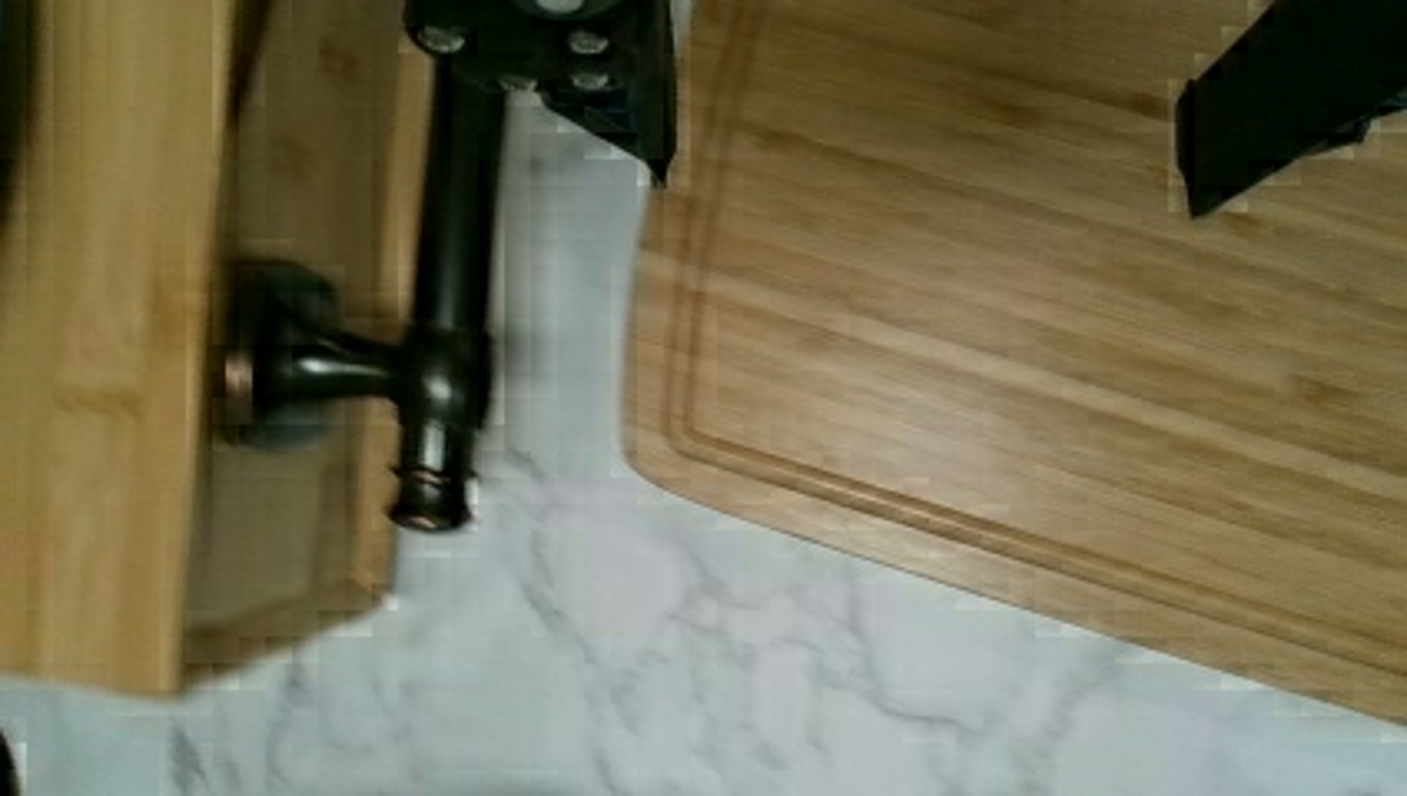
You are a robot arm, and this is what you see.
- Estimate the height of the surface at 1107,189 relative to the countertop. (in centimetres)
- 1.6 centimeters.
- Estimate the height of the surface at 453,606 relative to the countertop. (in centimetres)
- 0.0 centimeters.
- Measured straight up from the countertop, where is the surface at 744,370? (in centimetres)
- 1.7 centimeters.
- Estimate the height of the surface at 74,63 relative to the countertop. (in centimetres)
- 13.0 centimeters.
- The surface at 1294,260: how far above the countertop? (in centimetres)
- 1.6 centimeters.
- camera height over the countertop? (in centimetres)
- 36.4 centimeters.
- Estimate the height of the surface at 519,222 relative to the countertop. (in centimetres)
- 0.0 centimeters.
